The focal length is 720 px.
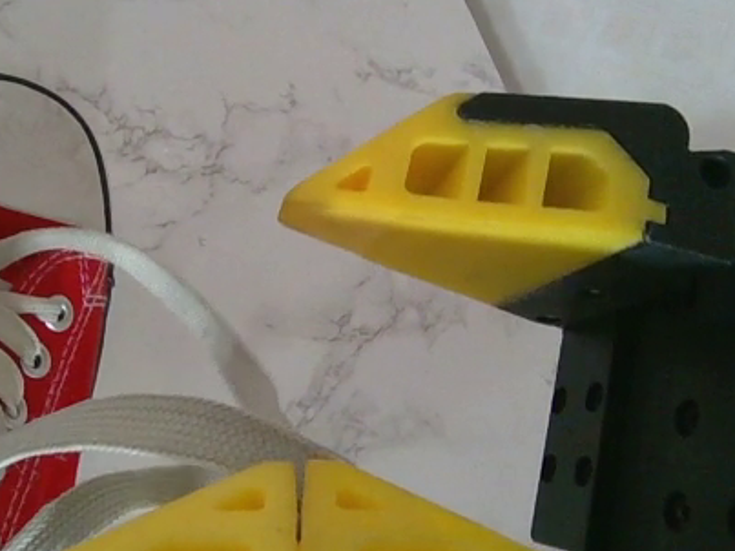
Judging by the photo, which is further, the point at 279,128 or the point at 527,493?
the point at 527,493

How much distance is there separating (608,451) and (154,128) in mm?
219

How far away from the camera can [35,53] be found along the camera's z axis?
0.26 meters

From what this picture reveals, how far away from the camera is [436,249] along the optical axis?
0.457ft

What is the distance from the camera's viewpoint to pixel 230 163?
1.040 feet

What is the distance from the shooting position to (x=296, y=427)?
295 millimetres

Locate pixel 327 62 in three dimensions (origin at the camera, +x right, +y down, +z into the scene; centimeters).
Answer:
(-2.3, -12.0, 40.5)

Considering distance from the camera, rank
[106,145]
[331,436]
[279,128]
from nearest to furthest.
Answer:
[106,145]
[331,436]
[279,128]

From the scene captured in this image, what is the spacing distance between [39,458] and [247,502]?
0.374ft

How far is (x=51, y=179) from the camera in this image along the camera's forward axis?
19.3cm

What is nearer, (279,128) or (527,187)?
(527,187)

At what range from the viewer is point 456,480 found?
1.201ft

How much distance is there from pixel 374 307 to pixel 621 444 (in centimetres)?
21.9

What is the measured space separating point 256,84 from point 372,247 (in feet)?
0.75

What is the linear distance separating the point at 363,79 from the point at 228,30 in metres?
0.10

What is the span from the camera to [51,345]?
184 millimetres

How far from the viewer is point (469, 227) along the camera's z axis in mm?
127

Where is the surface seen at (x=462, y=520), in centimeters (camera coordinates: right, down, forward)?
(1.0, 2.6, 7.7)

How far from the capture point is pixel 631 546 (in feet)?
0.45

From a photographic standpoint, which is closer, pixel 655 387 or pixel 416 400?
pixel 655 387

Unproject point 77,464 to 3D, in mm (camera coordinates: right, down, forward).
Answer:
(-77, 50, 183)

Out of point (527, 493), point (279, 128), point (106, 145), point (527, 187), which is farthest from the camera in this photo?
point (527, 493)

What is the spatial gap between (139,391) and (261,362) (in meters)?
0.06
